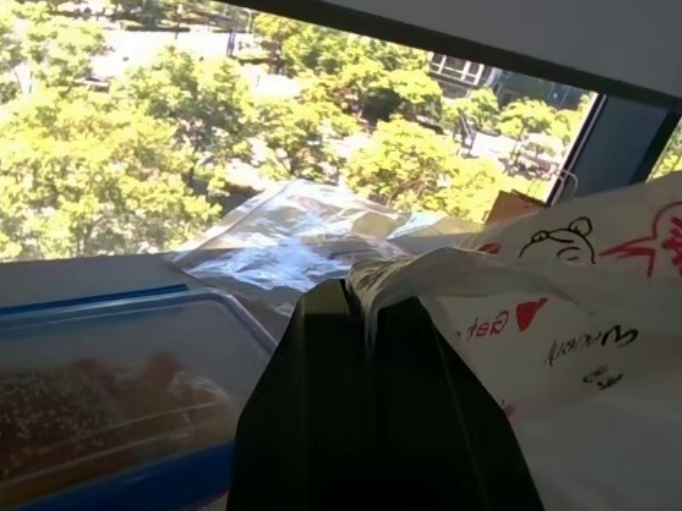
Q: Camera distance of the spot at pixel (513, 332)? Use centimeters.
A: around 11.0 cm
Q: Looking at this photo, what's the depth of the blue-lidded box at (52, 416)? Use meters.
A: around 0.268 m
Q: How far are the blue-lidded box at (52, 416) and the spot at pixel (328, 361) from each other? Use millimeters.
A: around 252 mm
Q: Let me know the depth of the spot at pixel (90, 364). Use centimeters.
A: around 30.7 cm
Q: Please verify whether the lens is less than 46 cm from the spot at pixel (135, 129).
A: nope
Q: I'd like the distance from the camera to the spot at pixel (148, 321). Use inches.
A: around 13.9 in
